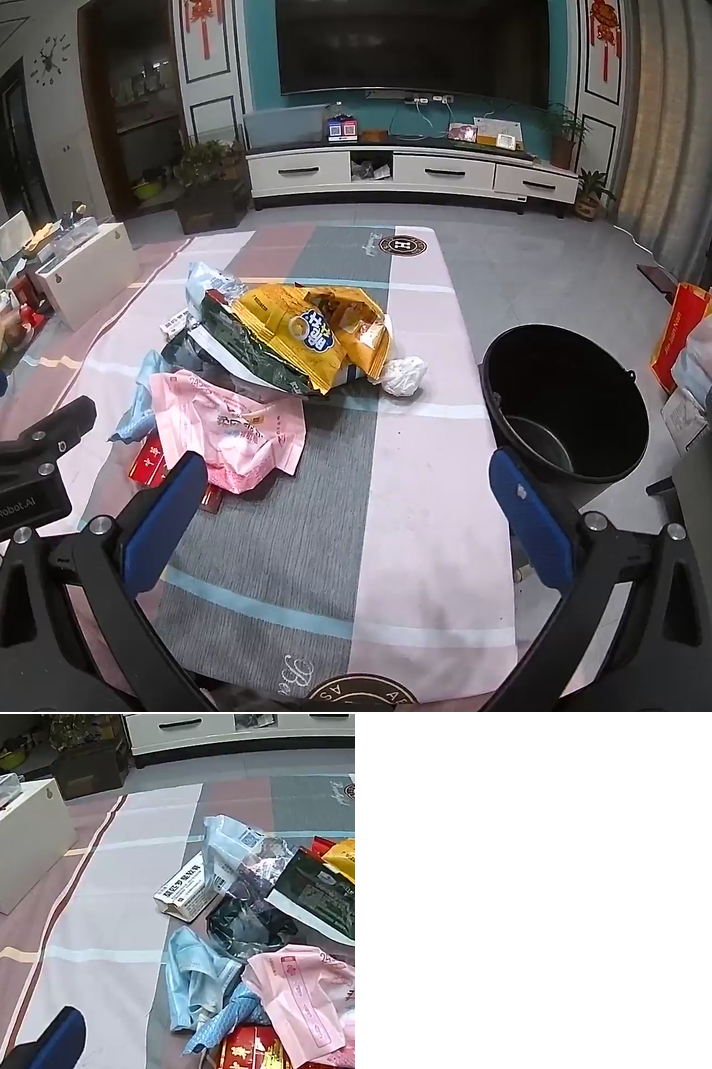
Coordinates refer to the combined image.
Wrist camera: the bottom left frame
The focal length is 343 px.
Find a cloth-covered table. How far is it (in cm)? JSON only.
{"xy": [103, 912], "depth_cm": 39.7}
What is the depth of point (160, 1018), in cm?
29.2
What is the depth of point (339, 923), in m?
0.26
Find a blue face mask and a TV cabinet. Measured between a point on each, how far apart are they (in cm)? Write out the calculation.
Blue face mask: at (198, 985), depth ≈ 27.2 cm
TV cabinet: at (292, 718), depth ≈ 166.6 cm
Gap in the image plane ≈ 122.4 cm
Depth gap = 166.6 - 27.2 = 139.4 cm
Total distance = √(gap in the image plane² + depth gap²) = √(122.4² + 139.4²) = 185.5 cm
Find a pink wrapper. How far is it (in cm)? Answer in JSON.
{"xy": [309, 996], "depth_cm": 22.6}
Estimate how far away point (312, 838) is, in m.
0.45
